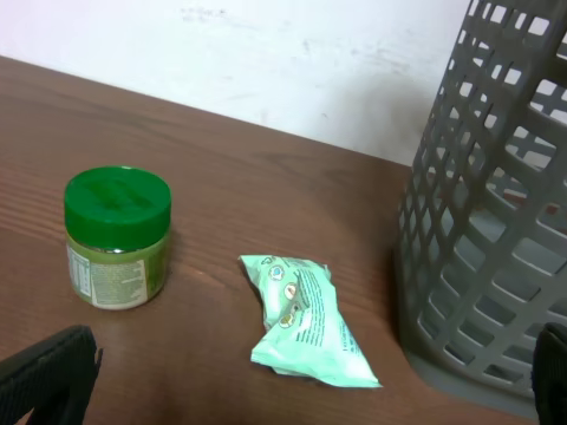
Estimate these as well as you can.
Working up from the photo's lower edge, would the green-lidded jar be met later than the packet seen at x=307, y=347?
yes
To centre the green-lidded jar by trimming the frame, which side should I trim, left or right?
right
Approaching the packet seen at x=307, y=347 to sweep it over to the green-lidded jar: come at it from the right or left, in camera terms?
right
